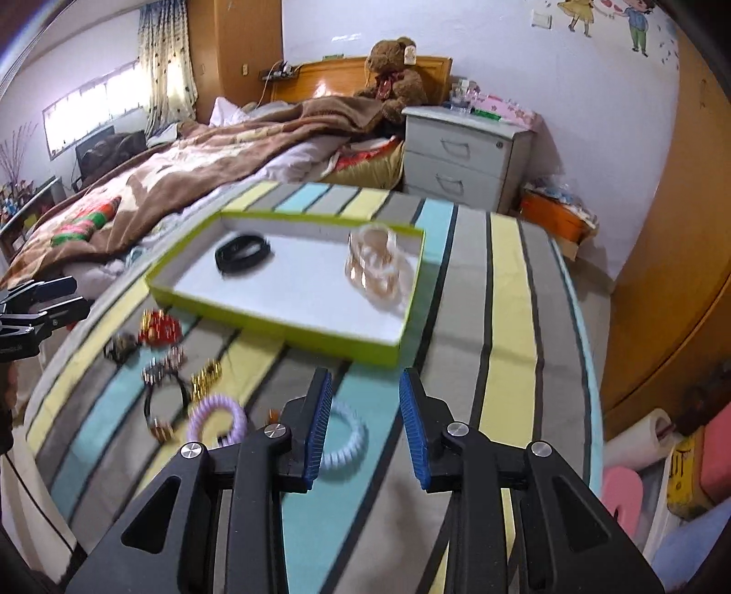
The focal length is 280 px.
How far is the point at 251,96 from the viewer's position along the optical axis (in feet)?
5.146

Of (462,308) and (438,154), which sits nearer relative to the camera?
(462,308)

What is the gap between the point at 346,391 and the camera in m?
0.198

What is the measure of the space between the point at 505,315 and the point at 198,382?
0.281 meters

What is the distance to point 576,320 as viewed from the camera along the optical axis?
0.239 meters

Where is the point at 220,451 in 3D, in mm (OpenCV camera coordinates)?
(-45, 45, 71)

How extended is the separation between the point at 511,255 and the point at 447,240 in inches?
3.38

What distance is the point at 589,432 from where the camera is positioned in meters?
0.156

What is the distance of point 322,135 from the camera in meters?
0.808

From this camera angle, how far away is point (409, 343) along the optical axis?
227 mm

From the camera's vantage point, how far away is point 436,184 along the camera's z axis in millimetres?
936

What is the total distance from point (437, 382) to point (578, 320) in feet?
0.612

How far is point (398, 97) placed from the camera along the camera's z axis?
0.892 metres

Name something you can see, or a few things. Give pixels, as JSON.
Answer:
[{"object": "tray", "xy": [274, 318]}, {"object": "pale coil band", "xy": [345, 441]}]

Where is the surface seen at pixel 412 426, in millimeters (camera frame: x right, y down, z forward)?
(17, 40, 88)

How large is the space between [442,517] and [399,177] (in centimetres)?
107.7

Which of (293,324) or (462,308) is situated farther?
(462,308)

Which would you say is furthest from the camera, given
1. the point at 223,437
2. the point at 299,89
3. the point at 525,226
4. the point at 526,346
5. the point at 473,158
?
the point at 299,89
